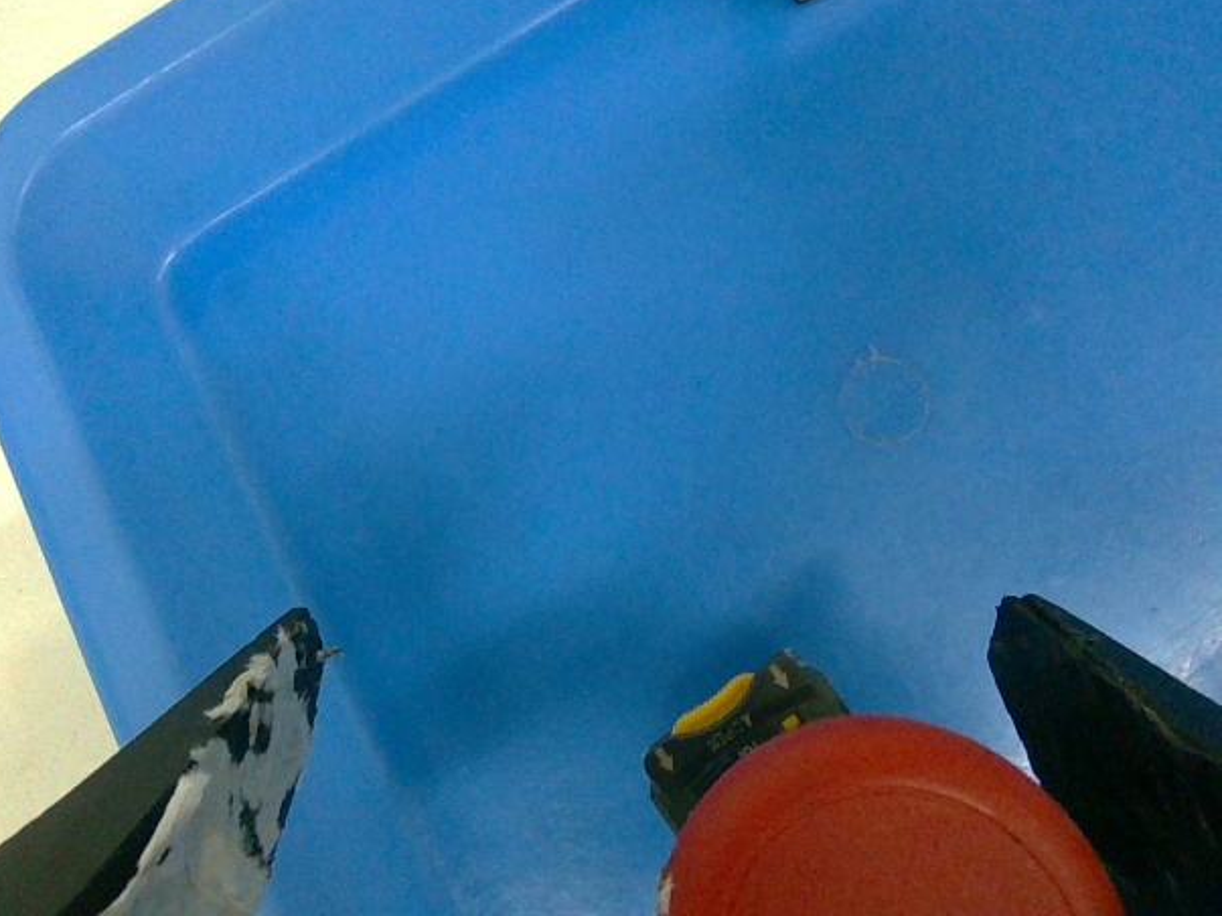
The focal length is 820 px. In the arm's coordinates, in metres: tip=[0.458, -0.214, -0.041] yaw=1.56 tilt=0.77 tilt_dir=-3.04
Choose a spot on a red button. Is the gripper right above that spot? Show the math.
Red button: at (888, 829)
Where the gripper would land: (676, 639)
Gap right in the image ≈ 0.019 m
Gap up in the image ≈ -0.016 m
Image right, in the arm's axes = (cos(yaw), sin(yaw)) = (cos(1.56), sin(1.56)) = (0.011, 1.000)
Image up, in the arm's axes = (-sin(yaw), cos(yaw)) = (-1.000, 0.011)
Move = gap right × image right + gap up × image up = 0.019 × (0.011, 1.000) + (-0.016) × (-1.000, 0.011) = (0.016, 0.019) m
Target = tip + move = (0.458, -0.214) + (0.016, 0.019) = (0.474, -0.195) m
Distance to move = √(0.016² + 0.019²) = 0.025 m
Lined up (within 0.02 m)? 0.025 ≥ 0.02, so no
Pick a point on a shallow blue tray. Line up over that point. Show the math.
Shallow blue tray: at (531, 349)
Where the gripper would land: (676, 639)
Gap right in the image ≈ -0.024 m
Gap up in the image ≈ 0.054 m
Image right, in the arm's axes = (cos(yaw), sin(yaw)) = (cos(1.56), sin(1.56)) = (0.011, 1.000)
Image up, in the arm's axes = (-sin(yaw), cos(yaw)) = (-1.000, 0.011)
Move = gap right × image right + gap up × image up = -0.024 × (0.011, 1.000) + 0.054 × (-1.000, 0.011) = (-0.054, -0.023) m
Target = tip + move = (0.458, -0.214) + (-0.054, -0.023) = (0.404, -0.237) m
Distance to move = √((-0.054)² + (-0.023)²) = 0.059 m
Lined up already (within 0.02 m)? 0.059 ≥ 0.02, so no
